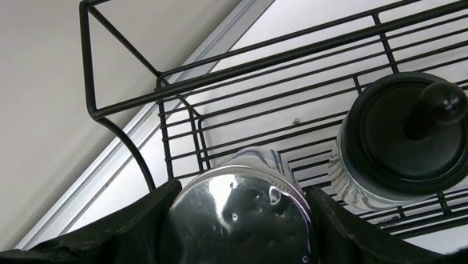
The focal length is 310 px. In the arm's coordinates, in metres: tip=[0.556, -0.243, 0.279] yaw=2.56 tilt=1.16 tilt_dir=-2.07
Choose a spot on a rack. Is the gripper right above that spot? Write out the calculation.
Rack: at (89, 57)
Where the gripper would land: (242, 190)
Error right in the picture ≈ -0.098 m
Error up in the picture ≈ 0.083 m
Picture right, in the arm's axes = (cos(yaw), sin(yaw)) = (cos(2.56), sin(2.56)) = (-0.836, 0.549)
Picture up, in the arm's axes = (-sin(yaw), cos(yaw)) = (-0.549, -0.836)
Move = error right * picture right + error up * picture up = -0.098 * (-0.836, 0.549) + 0.083 * (-0.549, -0.836) = (0.036, -0.123) m
New position = tip + move = (0.556, -0.243) + (0.036, -0.123) = (0.592, -0.366) m
Distance to move = sqrt(0.036^2 + (-0.123)^2) = 0.128 m
Lined up (within 0.02 m)? 0.128 >= 0.02, so no
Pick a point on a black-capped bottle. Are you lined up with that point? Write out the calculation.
Black-capped bottle: at (407, 137)
Where the gripper would land: (242, 190)
Error right in the picture ≈ 0.077 m
Error up in the picture ≈ 0.024 m
Picture right, in the arm's axes = (cos(yaw), sin(yaw)) = (cos(2.56), sin(2.56)) = (-0.836, 0.549)
Picture up, in the arm's axes = (-sin(yaw), cos(yaw)) = (-0.549, -0.836)
Move = error right * picture right + error up * picture up = 0.077 * (-0.836, 0.549) + 0.024 * (-0.549, -0.836) = (-0.078, 0.022) m
New position = tip + move = (0.556, -0.243) + (-0.078, 0.022) = (0.478, -0.221) m
Distance to move = sqrt((-0.078)^2 + 0.022^2) = 0.081 m
Lined up (within 0.02 m)? 0.081 >= 0.02, so no
